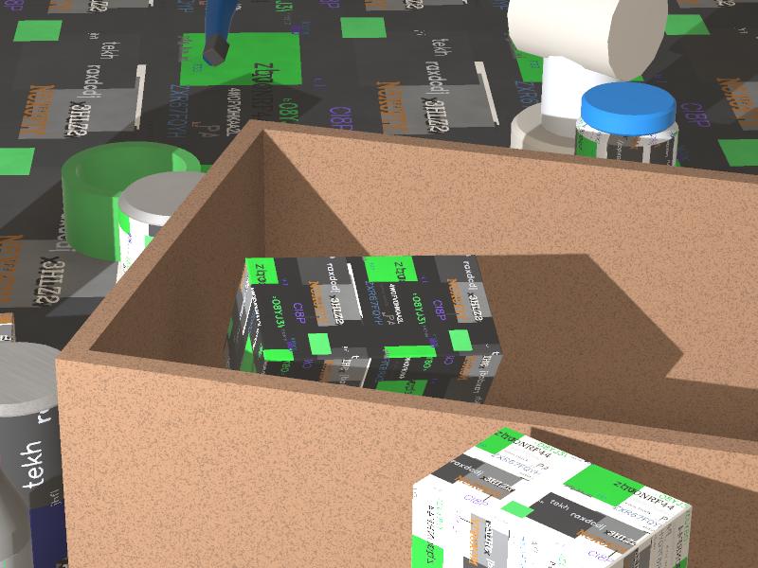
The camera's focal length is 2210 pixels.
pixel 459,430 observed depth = 98.7 cm
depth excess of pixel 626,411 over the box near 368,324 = 17.4 cm
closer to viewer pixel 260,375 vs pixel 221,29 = Pixel 260,375
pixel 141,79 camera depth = 179.6 cm
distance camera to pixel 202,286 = 119.5 cm
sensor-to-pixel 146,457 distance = 103.7 cm
